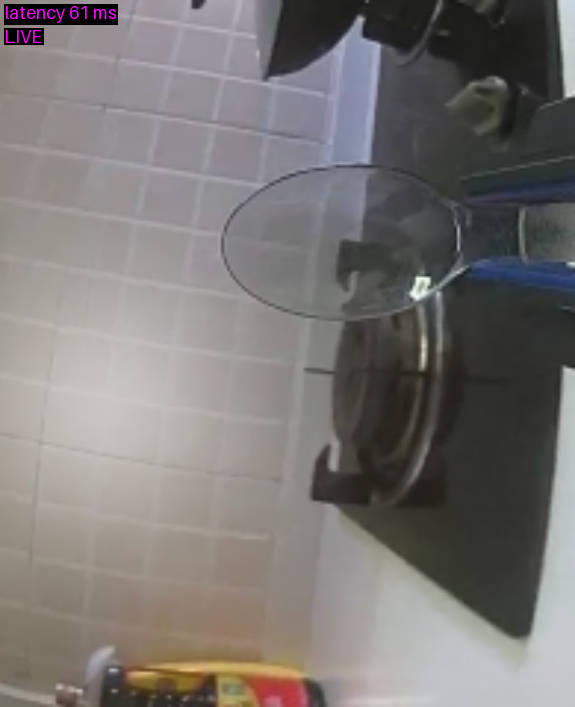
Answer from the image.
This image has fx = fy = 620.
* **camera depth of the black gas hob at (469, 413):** 38.8 cm
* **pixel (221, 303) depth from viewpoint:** 79.1 cm
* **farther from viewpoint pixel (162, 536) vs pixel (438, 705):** Pixel (162, 536)
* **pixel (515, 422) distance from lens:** 32.7 cm
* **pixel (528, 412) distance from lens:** 31.6 cm
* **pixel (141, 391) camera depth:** 77.0 cm
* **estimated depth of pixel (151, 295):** 77.8 cm
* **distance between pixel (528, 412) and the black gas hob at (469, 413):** 7.3 cm
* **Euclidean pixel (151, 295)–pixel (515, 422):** 55.1 cm
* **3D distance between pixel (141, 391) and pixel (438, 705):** 52.8 cm
